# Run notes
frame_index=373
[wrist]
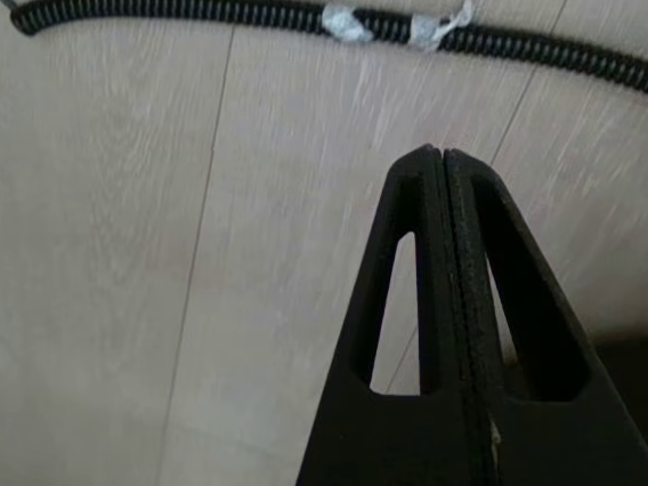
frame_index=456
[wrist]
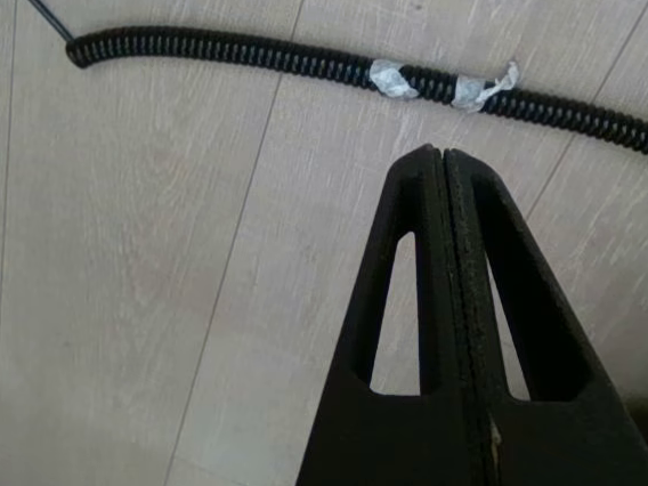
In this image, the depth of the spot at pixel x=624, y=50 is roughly 0.446 m.
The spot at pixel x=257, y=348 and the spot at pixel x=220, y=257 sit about 0.099 m from each other.
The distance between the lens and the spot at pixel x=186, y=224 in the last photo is 0.623 m.
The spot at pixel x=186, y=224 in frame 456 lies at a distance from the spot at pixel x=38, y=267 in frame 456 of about 0.173 m.
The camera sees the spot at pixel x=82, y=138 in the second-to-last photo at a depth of 0.598 m.
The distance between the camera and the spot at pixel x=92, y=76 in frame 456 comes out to 0.566 m.
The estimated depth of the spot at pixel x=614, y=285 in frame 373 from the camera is 0.573 m.
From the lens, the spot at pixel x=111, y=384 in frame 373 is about 0.793 m away.
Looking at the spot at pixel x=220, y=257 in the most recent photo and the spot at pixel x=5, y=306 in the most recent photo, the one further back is the spot at pixel x=5, y=306 in the most recent photo.
